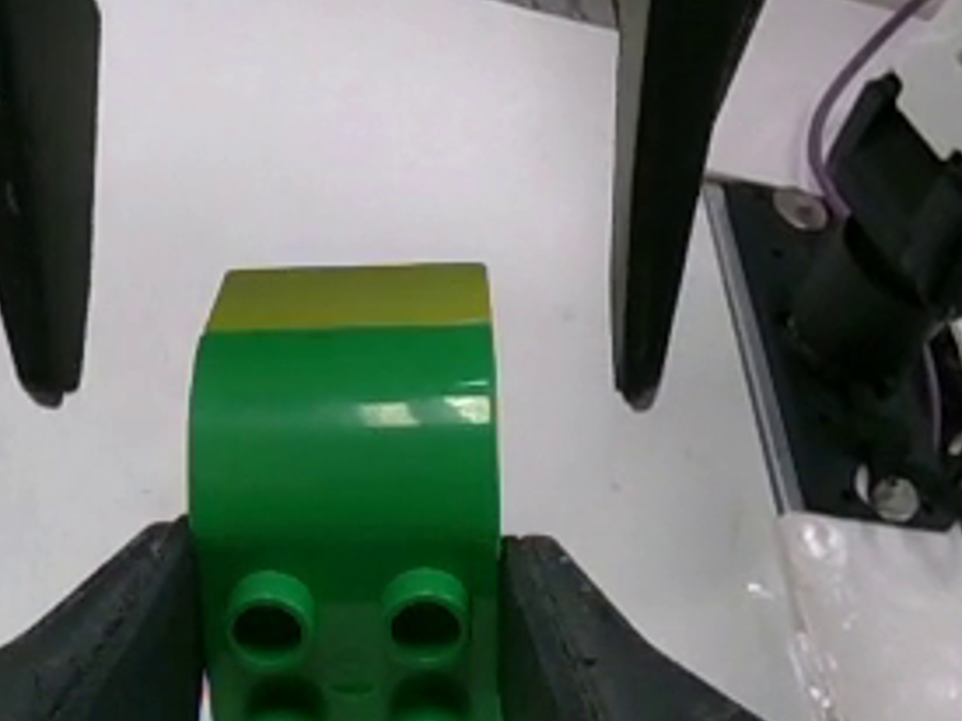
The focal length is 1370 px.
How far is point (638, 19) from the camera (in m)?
0.157
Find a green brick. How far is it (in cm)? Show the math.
Pixel: (341, 442)
Endpoints: (194, 532), (498, 532)
Size in pixels = 498 - 194 = 304 px
True size ~ 3.1 cm
Distance = focal length * true size / size in pixels = 1370 * 3.1 / 304 = 14.0 cm
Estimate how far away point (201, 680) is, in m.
0.142
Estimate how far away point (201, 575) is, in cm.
14.0
